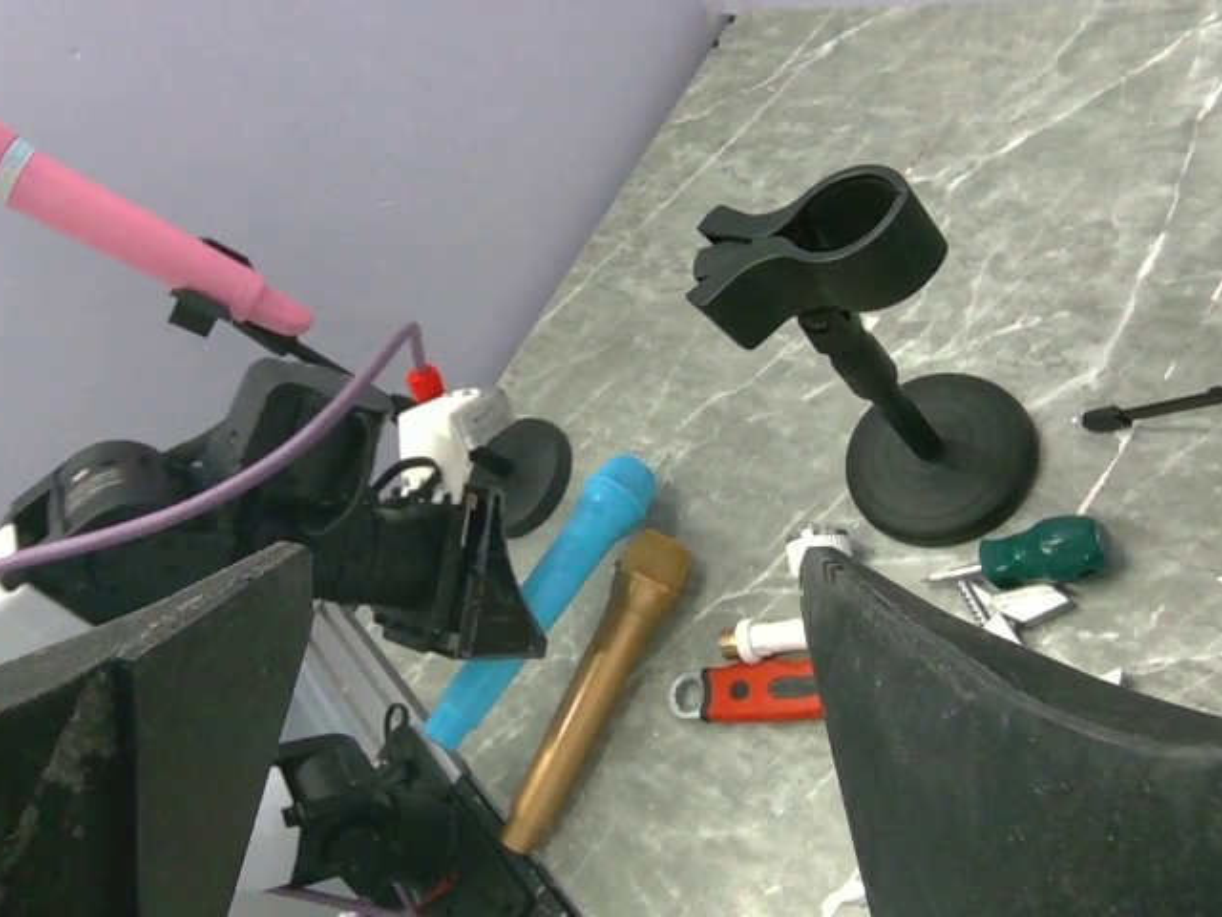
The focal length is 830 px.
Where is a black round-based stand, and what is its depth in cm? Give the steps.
Pixel: (936, 501)
Edges: (868, 519), (1017, 403)
Apparent size = sqrt((1017 - 868)**2 + (519 - 403)**2) = 189 px
Physical size ~ 10.7 cm
Distance from the camera = focal length * physical size / apparent size = 830 * 10.7 / 189 = 47.0 cm
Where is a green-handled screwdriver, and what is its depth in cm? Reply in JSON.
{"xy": [1054, 553], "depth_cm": 41.7}
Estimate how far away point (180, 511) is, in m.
0.36
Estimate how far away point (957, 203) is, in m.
0.57
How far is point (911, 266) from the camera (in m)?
0.32
